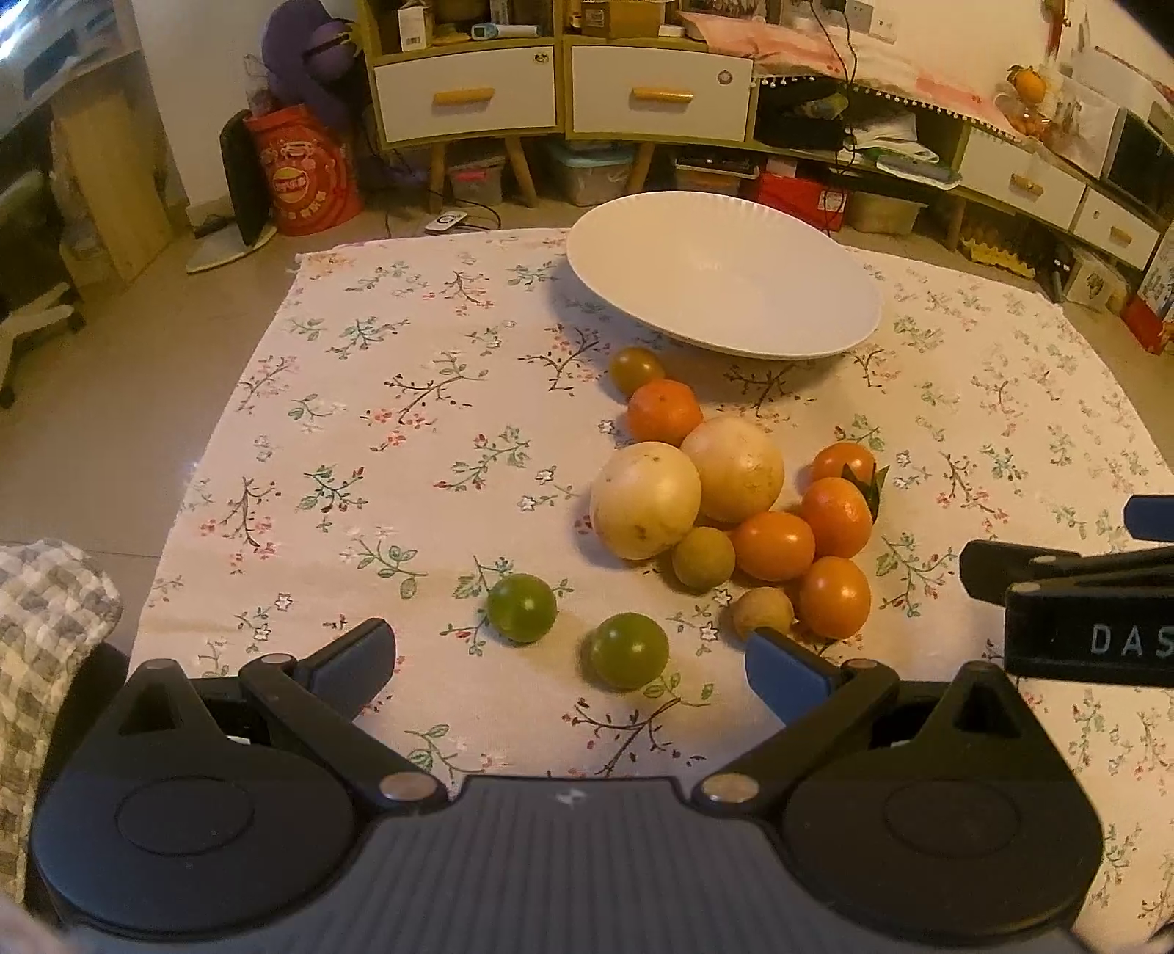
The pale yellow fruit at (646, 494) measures 1.9 inches across.
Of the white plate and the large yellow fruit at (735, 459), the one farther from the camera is the white plate.
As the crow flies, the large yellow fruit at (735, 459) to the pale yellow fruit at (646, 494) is 2.0 inches.
